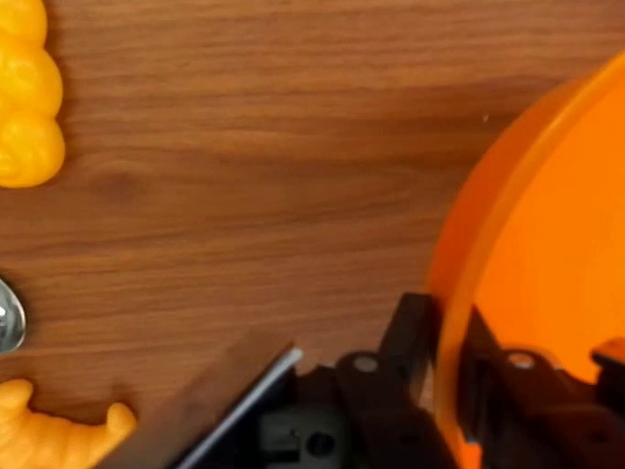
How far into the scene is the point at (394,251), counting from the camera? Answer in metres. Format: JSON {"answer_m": 0.277}
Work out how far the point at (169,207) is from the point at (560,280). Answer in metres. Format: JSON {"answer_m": 0.147}
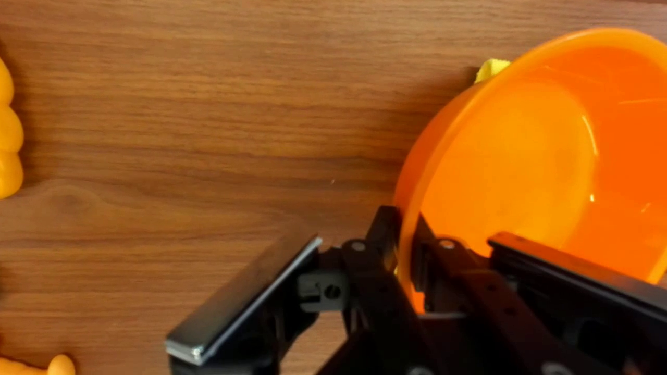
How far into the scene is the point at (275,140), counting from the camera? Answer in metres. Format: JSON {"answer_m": 0.207}
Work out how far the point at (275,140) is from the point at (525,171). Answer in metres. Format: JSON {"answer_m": 0.140}
